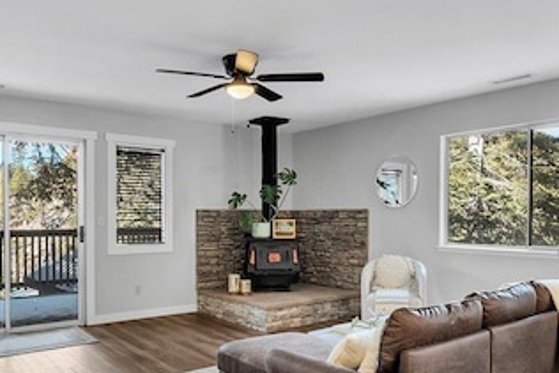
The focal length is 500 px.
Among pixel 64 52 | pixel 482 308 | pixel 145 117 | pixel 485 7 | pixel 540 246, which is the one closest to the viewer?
pixel 482 308

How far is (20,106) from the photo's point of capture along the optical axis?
5.42 meters

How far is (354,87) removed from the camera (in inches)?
197

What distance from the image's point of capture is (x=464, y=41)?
3707mm

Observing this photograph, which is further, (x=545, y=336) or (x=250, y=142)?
(x=250, y=142)

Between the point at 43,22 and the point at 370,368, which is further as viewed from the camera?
the point at 43,22

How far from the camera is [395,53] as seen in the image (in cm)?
399

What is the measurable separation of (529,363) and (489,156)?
3143 mm

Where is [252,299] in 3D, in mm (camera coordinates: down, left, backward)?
(1351, 319, -5781)

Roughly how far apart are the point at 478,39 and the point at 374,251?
3.30 m

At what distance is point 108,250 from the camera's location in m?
5.86

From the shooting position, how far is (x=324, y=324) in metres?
5.74

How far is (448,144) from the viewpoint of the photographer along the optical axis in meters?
5.66

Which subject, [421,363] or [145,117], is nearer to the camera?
[421,363]

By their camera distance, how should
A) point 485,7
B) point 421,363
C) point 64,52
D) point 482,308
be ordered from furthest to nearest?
1. point 64,52
2. point 485,7
3. point 482,308
4. point 421,363

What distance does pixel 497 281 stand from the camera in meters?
4.95

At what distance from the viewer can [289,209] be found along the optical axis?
769 centimetres

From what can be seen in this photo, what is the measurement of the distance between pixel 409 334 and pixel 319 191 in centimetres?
528

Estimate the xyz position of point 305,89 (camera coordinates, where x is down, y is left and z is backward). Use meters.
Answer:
(-0.95, -0.26, -5.04)

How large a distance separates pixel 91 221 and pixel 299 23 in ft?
11.9

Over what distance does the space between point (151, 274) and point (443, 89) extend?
4.03 metres

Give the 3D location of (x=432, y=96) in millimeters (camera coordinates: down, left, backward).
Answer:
(-944, -1639, -5381)

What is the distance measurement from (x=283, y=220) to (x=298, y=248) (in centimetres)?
49
